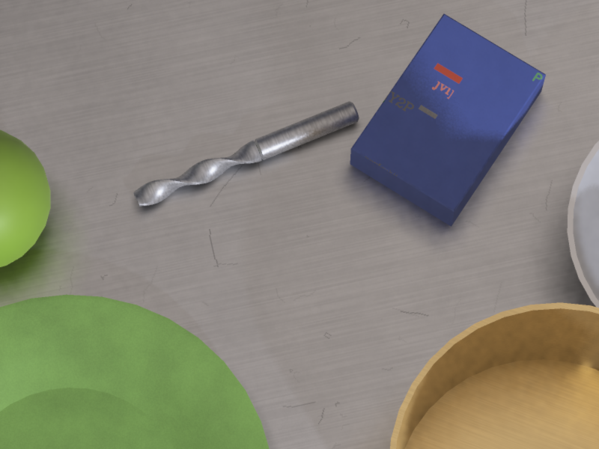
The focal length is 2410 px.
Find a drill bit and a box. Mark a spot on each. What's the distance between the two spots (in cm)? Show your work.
Drill bit: at (252, 152), depth ≈ 130.8 cm
Box: at (447, 119), depth ≈ 129.4 cm
Gap in the image plane ≈ 10.6 cm
Depth gap = 130.8 - 129.4 = 1.4 cm
Straight-line distance = sqrt(gap in the image plane^2 + depth gap^2) = sqrt(10.6^2 + 1.4^2) = 10.7 cm
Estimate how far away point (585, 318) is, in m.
1.203
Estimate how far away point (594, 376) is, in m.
1.275
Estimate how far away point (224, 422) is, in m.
1.256
